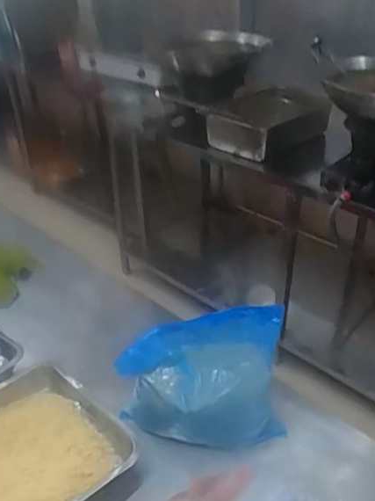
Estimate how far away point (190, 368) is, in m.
0.740
